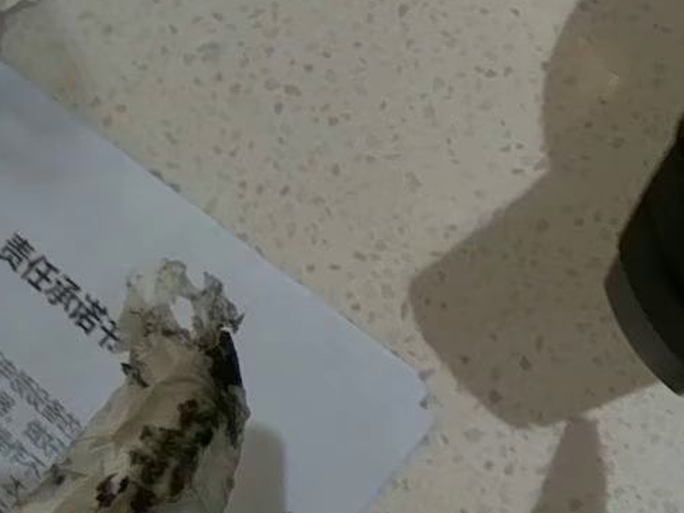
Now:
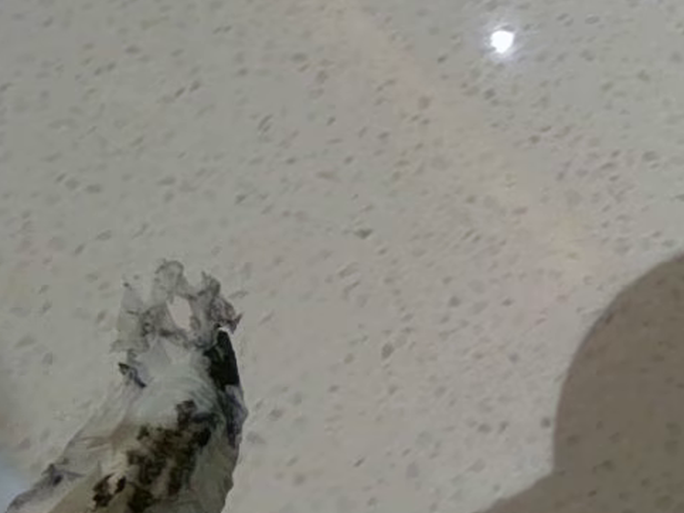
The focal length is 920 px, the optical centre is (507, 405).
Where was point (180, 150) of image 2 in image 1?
out of view
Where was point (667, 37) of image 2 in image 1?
out of view
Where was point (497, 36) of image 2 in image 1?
out of view
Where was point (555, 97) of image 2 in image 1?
out of view
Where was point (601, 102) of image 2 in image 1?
out of view
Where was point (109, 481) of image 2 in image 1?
on the gripper
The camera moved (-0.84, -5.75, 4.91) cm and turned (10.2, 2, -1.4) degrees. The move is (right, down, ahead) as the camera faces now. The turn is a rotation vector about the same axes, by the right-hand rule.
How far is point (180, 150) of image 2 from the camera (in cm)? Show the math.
Same point in image 1: out of view, so can't triangulate
Depth by eye: about 26.8 cm
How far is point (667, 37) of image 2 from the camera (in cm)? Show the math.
Same point in image 1: out of view, so can't triangulate
Depth by eye: about 28.5 cm
